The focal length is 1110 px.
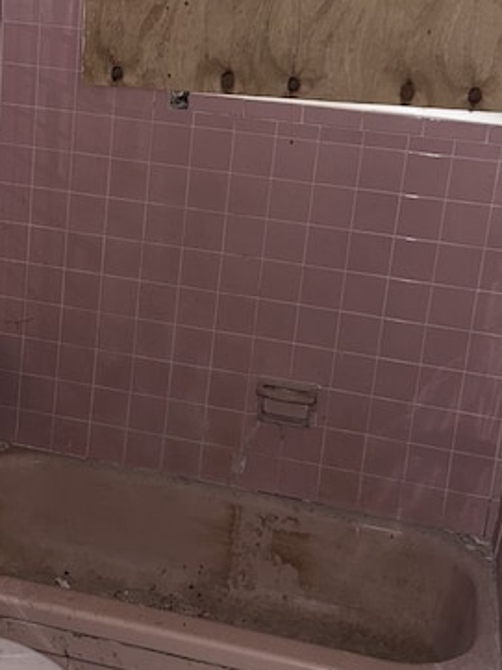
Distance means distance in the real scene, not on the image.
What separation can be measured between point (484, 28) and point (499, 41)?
0.16ft

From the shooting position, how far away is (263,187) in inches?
117

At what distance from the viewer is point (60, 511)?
3.26 meters

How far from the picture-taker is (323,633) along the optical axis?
3.09m

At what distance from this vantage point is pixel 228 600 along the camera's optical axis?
10.4ft

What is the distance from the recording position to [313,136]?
2909mm

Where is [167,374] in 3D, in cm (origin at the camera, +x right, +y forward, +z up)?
(-24, 318, -11)

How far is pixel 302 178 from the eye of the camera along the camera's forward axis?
294cm

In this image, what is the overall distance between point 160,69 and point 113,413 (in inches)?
39.7

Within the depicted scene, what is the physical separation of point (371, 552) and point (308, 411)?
0.42m

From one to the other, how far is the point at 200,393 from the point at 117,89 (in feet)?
2.91

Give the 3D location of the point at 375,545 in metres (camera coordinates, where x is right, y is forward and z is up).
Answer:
(0.34, 3.12, -0.57)

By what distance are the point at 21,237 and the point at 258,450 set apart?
2.99 feet

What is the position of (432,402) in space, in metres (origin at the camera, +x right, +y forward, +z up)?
(0.49, 3.04, -0.18)

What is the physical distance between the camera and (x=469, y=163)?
2.86 metres

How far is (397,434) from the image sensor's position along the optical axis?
10.1ft

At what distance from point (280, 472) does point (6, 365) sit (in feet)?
2.84

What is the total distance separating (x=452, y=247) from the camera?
9.56 feet
